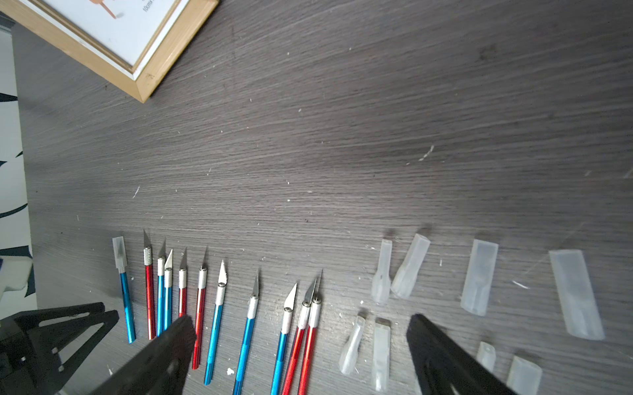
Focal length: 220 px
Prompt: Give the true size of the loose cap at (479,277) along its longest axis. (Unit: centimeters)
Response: 4.1

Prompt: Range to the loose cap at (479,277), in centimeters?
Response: 13.3

